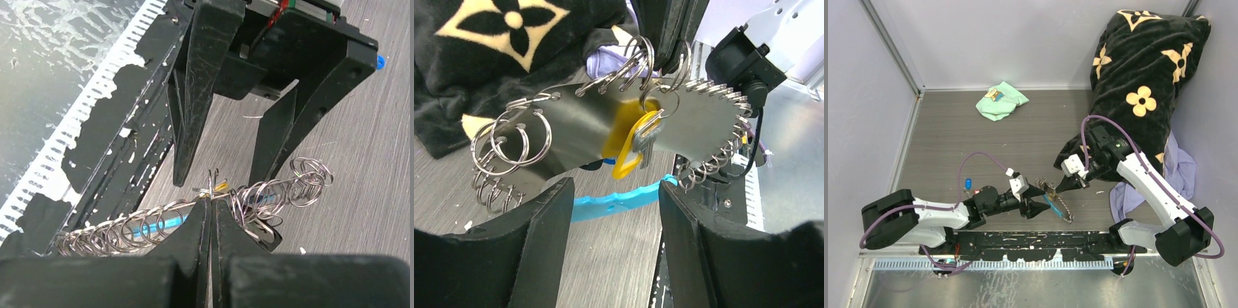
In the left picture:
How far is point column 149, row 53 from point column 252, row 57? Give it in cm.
It's about 25.4 cm.
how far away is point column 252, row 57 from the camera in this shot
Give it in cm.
19.5 cm, roughly.
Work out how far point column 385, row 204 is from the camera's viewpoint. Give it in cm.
Maybe 37.2 cm.
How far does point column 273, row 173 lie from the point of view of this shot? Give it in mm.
Around 212 mm.
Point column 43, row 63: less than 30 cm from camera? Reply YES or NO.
NO
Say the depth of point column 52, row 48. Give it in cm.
Around 40.7 cm.
